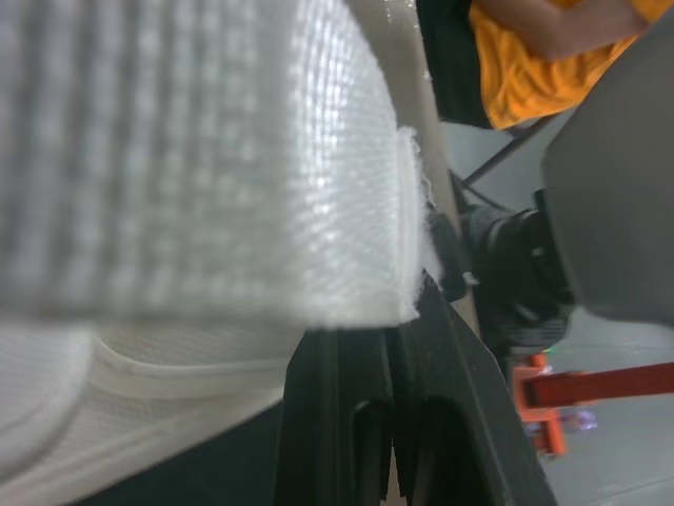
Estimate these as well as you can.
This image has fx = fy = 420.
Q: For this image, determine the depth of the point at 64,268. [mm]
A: 49 mm
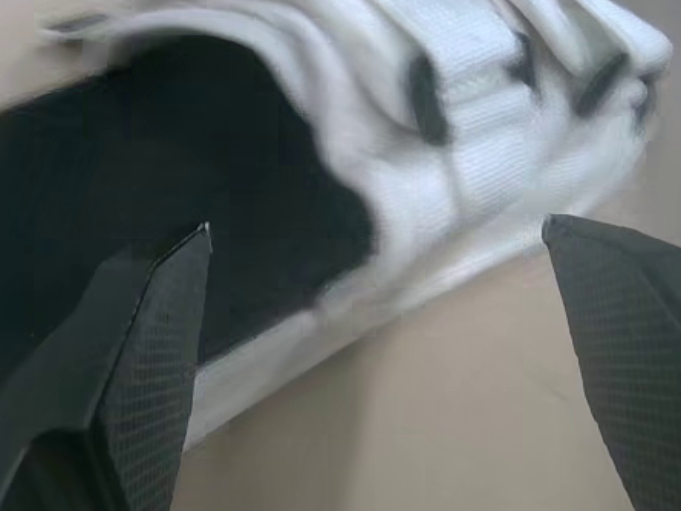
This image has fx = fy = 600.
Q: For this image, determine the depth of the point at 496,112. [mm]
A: 134 mm
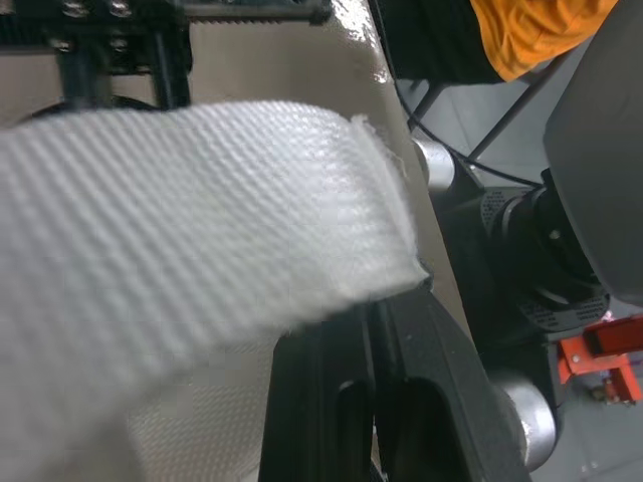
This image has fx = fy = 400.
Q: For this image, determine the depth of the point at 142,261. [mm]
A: 62 mm
